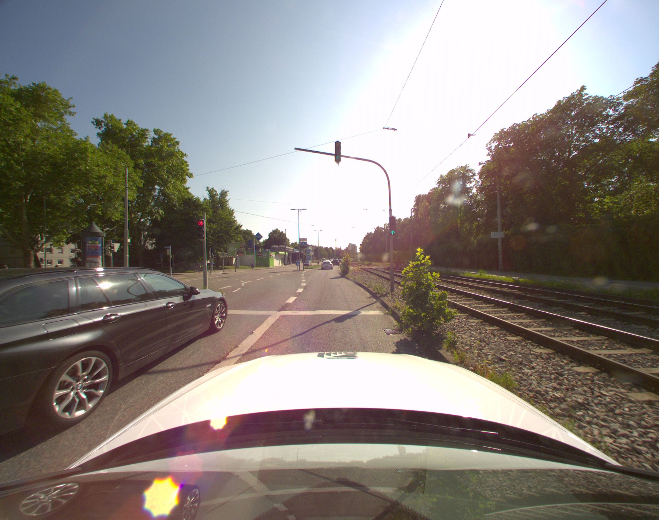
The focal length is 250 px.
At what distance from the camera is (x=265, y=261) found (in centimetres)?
6049

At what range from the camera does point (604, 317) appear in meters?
6.06

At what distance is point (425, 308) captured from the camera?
15.0ft

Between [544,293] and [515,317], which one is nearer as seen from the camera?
[515,317]

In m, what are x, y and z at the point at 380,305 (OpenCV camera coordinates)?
(1.56, 1.54, 8.25)

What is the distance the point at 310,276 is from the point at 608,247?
19.8 meters

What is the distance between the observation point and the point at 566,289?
31.8ft

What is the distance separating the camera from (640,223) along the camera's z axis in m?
11.3

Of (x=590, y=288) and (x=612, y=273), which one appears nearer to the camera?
(x=590, y=288)

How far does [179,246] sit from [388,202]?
4638 cm

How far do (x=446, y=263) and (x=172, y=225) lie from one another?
147 feet

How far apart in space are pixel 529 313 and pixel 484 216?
30.5 meters

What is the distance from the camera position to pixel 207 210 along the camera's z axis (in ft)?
158

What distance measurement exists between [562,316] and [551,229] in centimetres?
1382

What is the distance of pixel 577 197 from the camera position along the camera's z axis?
17.4 m

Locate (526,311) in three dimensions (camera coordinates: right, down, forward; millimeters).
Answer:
(5098, 1398, 6546)

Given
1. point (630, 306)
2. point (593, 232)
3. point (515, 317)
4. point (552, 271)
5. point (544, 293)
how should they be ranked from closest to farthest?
point (515, 317) < point (630, 306) < point (544, 293) < point (593, 232) < point (552, 271)

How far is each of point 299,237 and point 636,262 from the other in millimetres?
30400

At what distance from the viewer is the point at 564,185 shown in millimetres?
16215

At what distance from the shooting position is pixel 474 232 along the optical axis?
127 ft

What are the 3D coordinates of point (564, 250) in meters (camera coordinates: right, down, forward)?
(14.36, -0.49, 15.37)

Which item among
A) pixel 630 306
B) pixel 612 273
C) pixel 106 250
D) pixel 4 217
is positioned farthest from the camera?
pixel 4 217

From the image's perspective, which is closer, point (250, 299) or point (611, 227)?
point (250, 299)
